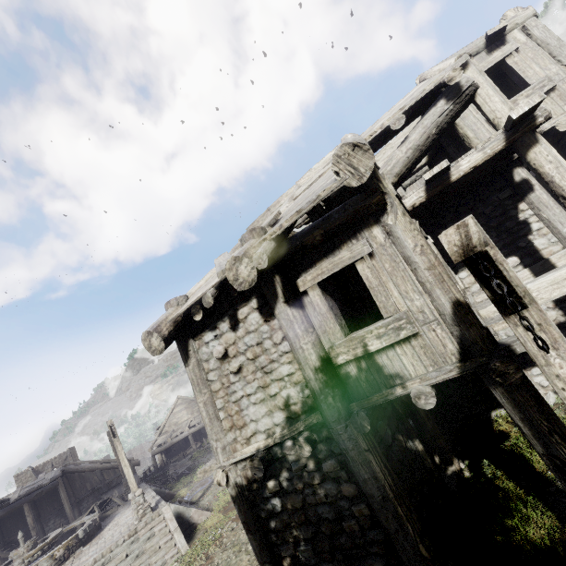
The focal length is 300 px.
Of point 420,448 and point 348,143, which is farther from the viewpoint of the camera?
point 420,448

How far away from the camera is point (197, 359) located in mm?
6084

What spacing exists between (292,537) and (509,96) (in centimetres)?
1340

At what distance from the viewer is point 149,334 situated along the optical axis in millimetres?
5636

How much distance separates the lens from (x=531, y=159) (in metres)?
5.44

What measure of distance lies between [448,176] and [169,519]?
1682 centimetres

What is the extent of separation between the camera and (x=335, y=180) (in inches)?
162

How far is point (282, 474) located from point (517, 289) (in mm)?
4615

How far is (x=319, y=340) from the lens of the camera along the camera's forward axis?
4.86 metres

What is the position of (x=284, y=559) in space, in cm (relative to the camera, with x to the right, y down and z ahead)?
(2, 477, 511)

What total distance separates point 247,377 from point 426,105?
840cm

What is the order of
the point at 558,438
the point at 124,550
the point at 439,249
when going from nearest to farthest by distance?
the point at 558,438, the point at 439,249, the point at 124,550

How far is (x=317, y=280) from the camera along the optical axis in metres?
4.83

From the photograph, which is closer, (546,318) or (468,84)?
(546,318)

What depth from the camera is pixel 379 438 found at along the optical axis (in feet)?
16.0

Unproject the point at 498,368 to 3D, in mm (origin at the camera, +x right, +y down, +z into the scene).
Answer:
(2528, 1013, 3509)

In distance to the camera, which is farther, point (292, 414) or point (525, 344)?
point (292, 414)

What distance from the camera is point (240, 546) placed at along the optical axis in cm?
1041

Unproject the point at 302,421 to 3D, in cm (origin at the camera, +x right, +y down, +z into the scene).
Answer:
(31, 226, 483)

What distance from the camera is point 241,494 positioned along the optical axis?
5435mm

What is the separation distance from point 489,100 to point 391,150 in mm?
5355

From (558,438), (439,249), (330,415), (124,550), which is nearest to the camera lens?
(558,438)

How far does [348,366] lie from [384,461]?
1.43 meters
